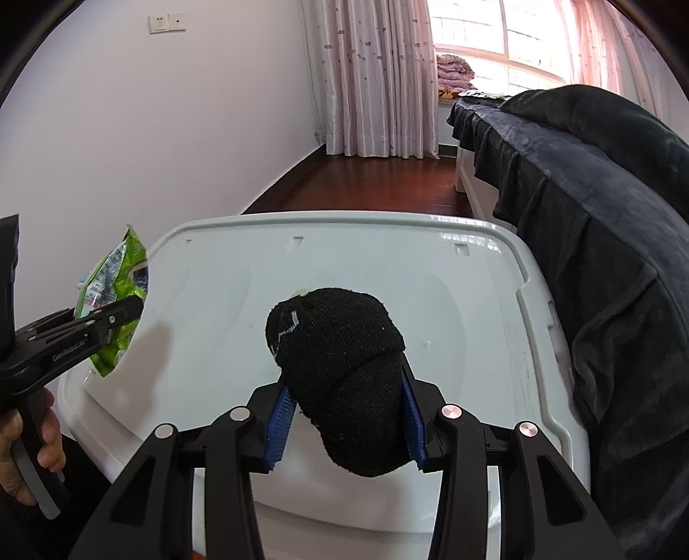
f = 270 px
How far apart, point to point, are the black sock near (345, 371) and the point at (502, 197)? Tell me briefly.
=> About 47.2 centimeters apart.
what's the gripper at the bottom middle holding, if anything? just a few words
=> a rolled-up black cloth item
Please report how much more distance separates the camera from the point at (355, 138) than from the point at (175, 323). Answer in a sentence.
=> That's about 134.1 centimeters.
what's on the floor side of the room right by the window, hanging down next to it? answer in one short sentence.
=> a light patterned curtain hangs next to the window.
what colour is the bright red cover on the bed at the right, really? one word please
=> black
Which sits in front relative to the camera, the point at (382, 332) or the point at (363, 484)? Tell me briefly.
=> Closer: the point at (382, 332)
